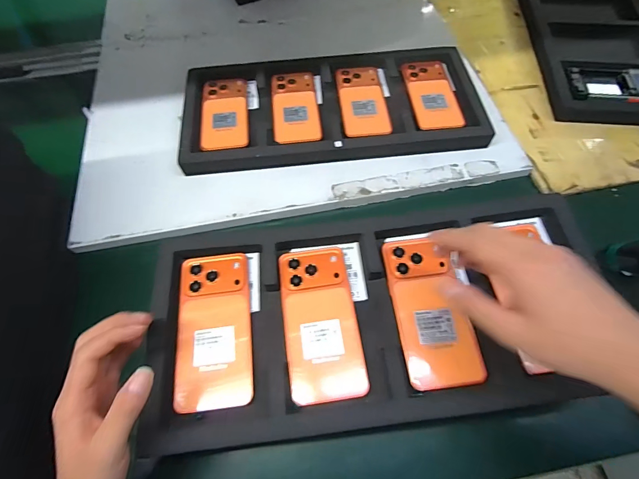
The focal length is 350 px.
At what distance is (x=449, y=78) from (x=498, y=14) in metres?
0.283

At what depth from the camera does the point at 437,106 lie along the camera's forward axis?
1.883 feet

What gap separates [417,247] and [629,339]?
0.666ft

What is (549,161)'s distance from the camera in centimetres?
55.4

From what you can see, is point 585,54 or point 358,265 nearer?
point 358,265

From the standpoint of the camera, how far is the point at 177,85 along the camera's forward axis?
65.5 cm

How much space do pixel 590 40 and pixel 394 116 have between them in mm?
425

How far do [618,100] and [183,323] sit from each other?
758 mm

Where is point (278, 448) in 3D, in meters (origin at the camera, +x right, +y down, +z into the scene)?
(-0.044, 0.228, 0.380)

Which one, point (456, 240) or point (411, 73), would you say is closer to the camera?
point (456, 240)

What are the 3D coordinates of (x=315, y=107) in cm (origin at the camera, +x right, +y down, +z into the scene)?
(-0.6, -22.0, 58.3)

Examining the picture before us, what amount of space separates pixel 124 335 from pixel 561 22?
89.9cm

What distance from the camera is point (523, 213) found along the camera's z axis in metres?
0.433

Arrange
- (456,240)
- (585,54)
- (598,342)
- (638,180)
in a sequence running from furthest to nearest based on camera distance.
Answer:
(585,54)
(638,180)
(456,240)
(598,342)

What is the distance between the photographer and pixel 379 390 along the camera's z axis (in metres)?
0.346

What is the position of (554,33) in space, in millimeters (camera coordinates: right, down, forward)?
(448, -392, 663)

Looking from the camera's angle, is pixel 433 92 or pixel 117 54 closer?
pixel 433 92

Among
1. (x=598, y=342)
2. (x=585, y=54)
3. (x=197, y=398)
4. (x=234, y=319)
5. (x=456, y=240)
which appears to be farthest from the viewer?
(x=585, y=54)

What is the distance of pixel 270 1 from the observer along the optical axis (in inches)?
29.92

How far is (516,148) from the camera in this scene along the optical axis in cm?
55.2

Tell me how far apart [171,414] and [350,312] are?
0.201 metres

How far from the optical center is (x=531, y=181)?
1.797 feet

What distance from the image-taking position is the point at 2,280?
357mm
